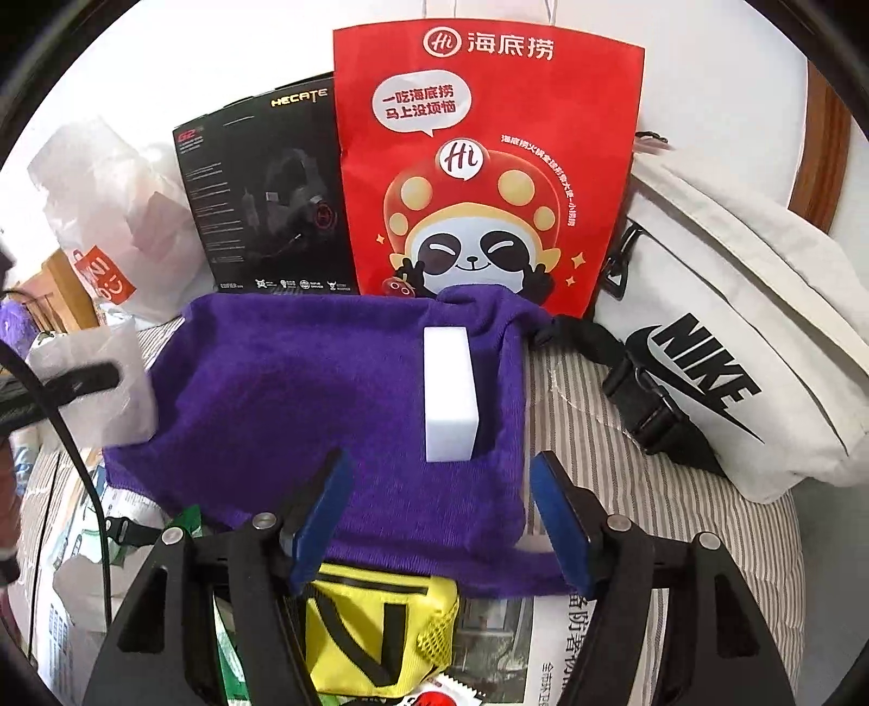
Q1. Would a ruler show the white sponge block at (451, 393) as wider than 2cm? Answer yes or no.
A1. yes

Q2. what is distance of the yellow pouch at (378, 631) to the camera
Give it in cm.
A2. That's 12.1cm.

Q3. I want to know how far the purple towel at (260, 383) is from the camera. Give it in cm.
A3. Depth: 26.5cm.

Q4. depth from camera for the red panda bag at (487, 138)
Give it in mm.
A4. The red panda bag at (487, 138) sits about 203mm away.

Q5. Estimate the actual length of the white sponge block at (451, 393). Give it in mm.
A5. I'd guess 91mm.

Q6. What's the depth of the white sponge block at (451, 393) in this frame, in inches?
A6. 7.7in, roughly.

